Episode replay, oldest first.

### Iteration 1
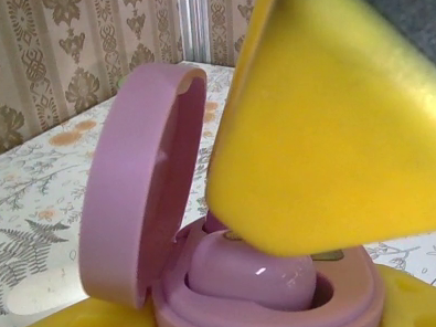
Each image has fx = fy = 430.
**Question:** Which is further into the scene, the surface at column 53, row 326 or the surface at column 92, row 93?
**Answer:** The surface at column 92, row 93

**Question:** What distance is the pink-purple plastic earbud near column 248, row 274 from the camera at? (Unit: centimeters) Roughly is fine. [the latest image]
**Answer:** 6 centimeters

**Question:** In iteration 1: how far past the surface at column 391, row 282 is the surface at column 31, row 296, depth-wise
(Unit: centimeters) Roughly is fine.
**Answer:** 24 centimeters


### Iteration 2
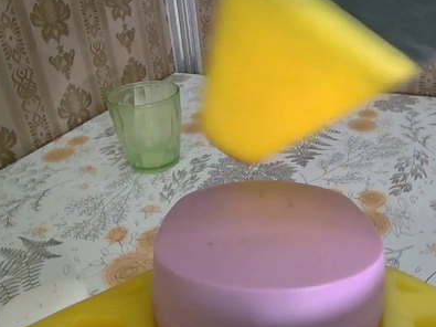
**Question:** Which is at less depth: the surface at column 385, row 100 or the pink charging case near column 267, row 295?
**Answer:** The pink charging case near column 267, row 295

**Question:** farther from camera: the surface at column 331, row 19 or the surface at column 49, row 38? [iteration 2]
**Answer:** The surface at column 49, row 38

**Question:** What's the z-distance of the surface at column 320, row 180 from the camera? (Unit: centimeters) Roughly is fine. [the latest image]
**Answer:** 47 centimeters


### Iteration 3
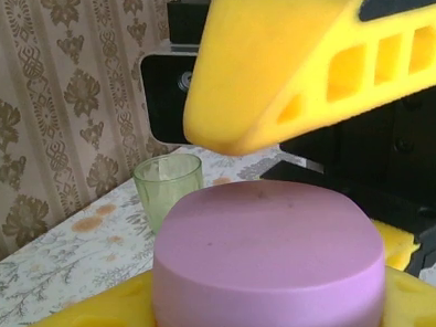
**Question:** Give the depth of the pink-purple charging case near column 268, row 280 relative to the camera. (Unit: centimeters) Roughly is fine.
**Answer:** 6 centimeters

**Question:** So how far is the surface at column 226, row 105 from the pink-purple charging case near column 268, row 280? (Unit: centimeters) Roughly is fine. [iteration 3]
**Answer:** 3 centimeters

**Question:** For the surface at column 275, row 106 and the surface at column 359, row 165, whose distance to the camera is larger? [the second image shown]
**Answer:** The surface at column 359, row 165

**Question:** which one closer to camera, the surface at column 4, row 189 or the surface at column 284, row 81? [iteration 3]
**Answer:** The surface at column 284, row 81

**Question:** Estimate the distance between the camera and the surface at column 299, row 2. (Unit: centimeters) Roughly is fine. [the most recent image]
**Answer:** 8 centimeters

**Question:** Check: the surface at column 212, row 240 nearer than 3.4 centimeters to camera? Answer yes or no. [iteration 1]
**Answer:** No

